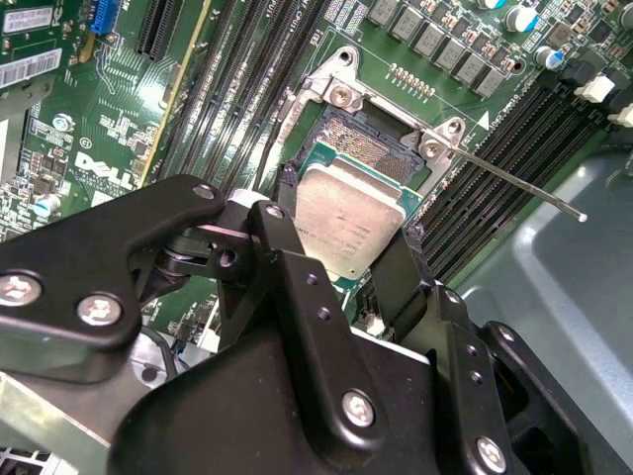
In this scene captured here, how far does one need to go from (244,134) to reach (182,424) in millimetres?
136

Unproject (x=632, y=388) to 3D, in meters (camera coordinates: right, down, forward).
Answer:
(0.106, 0.051, 0.129)

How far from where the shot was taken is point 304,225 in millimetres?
147

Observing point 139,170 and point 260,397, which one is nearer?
point 260,397

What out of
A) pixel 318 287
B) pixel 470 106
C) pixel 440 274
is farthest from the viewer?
pixel 440 274

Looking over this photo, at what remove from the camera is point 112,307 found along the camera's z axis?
62 millimetres

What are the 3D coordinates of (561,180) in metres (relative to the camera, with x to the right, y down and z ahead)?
(0.118, -0.026, 0.185)

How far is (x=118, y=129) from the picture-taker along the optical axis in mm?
170

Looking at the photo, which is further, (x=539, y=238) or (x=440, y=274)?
(x=440, y=274)

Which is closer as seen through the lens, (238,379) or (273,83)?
(238,379)

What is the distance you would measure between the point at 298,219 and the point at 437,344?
6.9 cm

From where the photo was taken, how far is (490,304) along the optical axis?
0.644 feet

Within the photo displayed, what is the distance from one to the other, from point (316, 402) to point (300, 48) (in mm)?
134

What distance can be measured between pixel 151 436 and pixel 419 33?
15.2 cm

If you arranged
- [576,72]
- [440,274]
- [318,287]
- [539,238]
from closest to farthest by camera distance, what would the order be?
[318,287]
[576,72]
[539,238]
[440,274]

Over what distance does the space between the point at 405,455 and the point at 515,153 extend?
5.88 inches

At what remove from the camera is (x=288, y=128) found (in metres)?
0.17

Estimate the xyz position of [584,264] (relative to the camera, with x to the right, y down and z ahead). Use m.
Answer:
(0.114, 0.013, 0.164)

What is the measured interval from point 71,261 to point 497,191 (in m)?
0.18

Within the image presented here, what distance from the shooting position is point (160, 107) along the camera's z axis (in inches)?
6.50

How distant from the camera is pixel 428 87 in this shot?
160mm

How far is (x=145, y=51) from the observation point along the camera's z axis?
0.474 feet

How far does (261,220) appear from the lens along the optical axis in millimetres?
106
